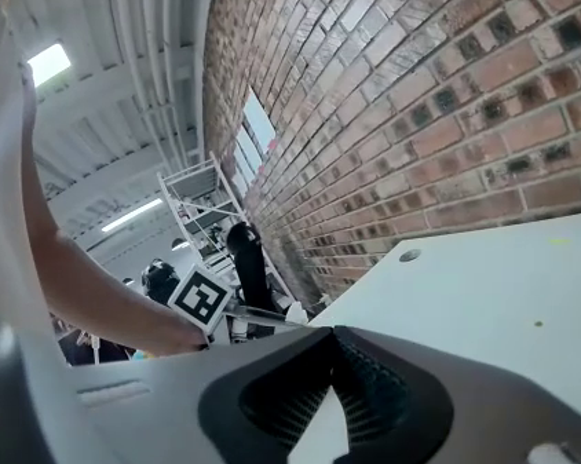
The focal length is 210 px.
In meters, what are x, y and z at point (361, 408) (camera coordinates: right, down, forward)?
(0.029, 0.082, 0.076)

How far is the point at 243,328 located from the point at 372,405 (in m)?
0.24

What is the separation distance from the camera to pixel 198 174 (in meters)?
2.19

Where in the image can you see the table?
(578, 291)

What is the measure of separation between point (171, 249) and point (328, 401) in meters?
5.12

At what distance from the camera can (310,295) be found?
1698 millimetres

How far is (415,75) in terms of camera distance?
0.31m

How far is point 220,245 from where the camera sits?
7.382ft

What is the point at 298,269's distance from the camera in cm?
162.0

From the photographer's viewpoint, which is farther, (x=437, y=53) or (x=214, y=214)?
(x=214, y=214)

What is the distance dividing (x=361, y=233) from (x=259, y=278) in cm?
76.5

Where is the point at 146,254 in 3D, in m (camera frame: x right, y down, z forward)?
(-3.122, 0.478, 4.208)

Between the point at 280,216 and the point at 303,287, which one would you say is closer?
the point at 280,216

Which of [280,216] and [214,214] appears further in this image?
[214,214]

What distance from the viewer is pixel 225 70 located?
3.534 ft

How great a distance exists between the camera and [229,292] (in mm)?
269

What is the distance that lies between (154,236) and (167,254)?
0.48 m

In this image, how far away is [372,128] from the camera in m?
0.48
